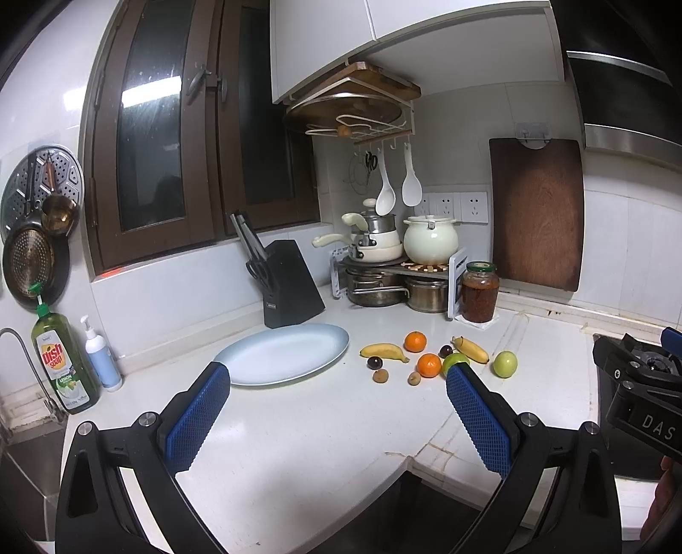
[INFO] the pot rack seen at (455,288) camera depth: 60.8 centimetres.
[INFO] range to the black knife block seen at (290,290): 68.7 centimetres.
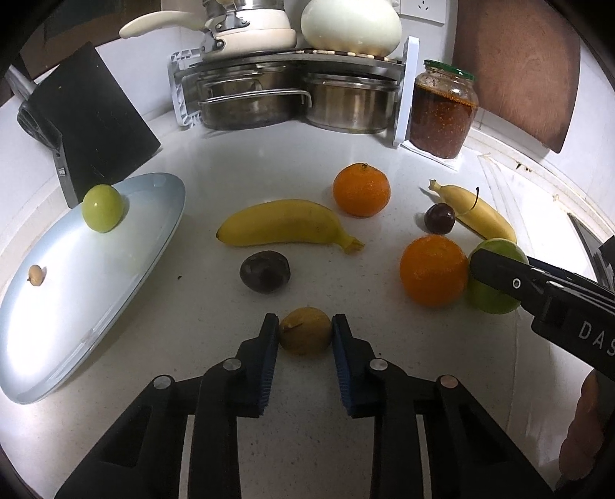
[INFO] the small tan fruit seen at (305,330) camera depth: 10.8 centimetres.
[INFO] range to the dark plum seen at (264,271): 13.0 centimetres.
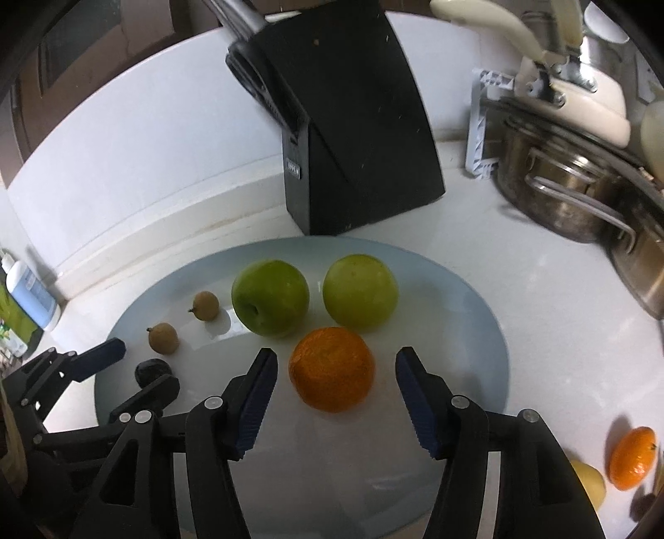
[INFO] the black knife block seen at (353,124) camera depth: 17.6 centimetres.
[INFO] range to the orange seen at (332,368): 11.7 centimetres.
